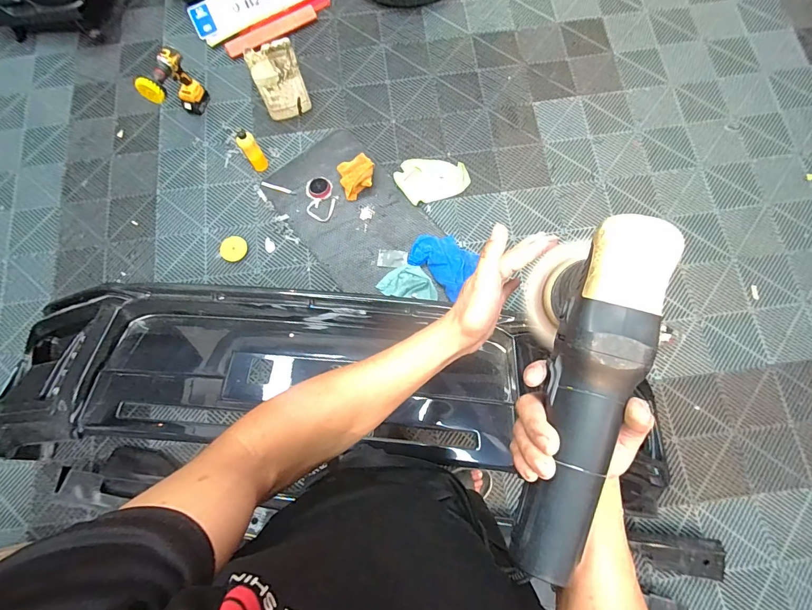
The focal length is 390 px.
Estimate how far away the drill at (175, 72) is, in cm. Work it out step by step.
Opposite edges: (156, 56), (209, 101)
True span ~ 26.9 cm
Span in pixels = sqrt((209 - 156)**2 + (101 - 56)**2) = 70 px
Depth = focal length * true span / span in pixels = 390 * 26.9 / 70 = 149.9 cm
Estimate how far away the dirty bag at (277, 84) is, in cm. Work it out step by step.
Opposite edges: (265, 44), (293, 118)
True span ~ 29.7 cm
Span in pixels = sqrt((293 - 265)**2 + (118 - 44)**2) = 79 px
Depth = focal length * true span / span in pixels = 390 * 29.7 / 79 = 146.6 cm
